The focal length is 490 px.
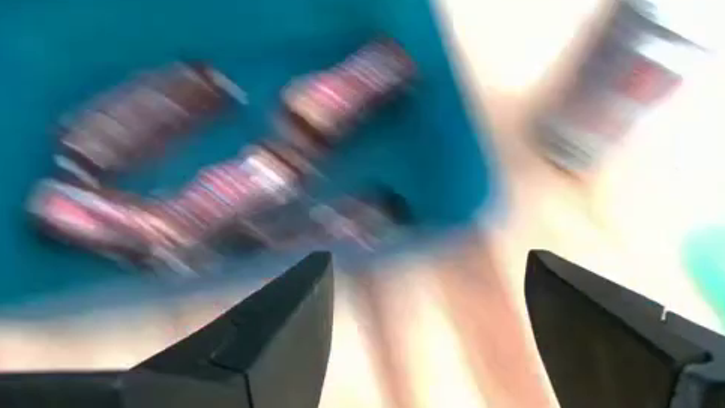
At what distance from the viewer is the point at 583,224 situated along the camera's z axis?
290 millimetres

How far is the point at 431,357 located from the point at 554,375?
177 millimetres

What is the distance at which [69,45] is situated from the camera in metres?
0.305

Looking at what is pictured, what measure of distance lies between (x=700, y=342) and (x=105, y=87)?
0.347m

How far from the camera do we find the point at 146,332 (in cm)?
26.4

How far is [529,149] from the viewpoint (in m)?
0.310

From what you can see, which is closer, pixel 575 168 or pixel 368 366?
pixel 368 366

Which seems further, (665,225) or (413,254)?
(665,225)

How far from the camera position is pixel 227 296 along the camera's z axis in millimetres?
271

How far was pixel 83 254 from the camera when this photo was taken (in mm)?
278

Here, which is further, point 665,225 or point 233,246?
point 665,225

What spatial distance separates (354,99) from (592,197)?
16.0cm

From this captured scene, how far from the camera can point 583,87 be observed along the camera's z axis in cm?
24.0

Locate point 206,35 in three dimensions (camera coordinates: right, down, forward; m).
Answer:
(-0.101, -0.110, 0.317)

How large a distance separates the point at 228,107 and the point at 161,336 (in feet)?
0.471

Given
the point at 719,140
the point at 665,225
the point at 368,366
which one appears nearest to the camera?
the point at 368,366

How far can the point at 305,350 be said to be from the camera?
0.082 meters

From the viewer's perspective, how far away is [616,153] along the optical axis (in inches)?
10.73

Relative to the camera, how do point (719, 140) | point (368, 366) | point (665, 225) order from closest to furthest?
point (368, 366) < point (665, 225) < point (719, 140)

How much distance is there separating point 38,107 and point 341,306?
0.227m

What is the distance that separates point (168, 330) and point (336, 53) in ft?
0.670

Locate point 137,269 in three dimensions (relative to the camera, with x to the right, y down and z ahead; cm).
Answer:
(-12.1, 3.5, 26.9)

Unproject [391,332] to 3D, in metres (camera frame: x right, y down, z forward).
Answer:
(0.016, 0.069, 0.265)
